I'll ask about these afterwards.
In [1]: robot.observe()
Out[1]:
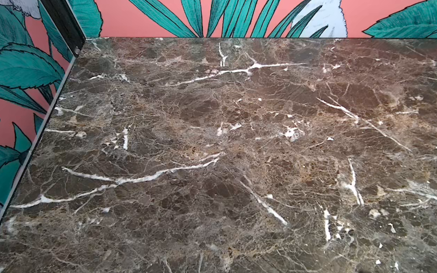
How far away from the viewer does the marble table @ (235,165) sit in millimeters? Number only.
351
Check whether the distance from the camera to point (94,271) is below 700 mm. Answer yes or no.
Yes
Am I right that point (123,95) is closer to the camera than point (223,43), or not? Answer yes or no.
Yes
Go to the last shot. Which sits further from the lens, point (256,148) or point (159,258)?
point (256,148)
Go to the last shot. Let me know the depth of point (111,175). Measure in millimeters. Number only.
351
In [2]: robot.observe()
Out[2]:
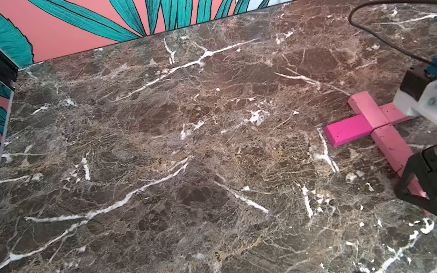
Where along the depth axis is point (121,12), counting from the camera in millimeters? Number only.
490
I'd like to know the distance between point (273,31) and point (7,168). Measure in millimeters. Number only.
495
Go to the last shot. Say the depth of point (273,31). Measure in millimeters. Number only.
468
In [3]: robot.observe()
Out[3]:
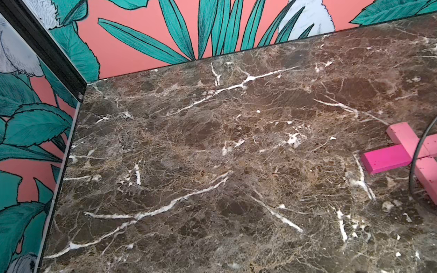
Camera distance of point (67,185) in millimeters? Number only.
412
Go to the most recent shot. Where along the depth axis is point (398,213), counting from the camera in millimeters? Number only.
292
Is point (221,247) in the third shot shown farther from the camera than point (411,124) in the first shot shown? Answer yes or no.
No
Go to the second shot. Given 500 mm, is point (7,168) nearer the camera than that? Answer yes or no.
Yes
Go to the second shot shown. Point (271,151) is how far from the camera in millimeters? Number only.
340
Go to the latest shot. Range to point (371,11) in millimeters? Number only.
534
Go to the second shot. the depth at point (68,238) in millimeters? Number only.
316
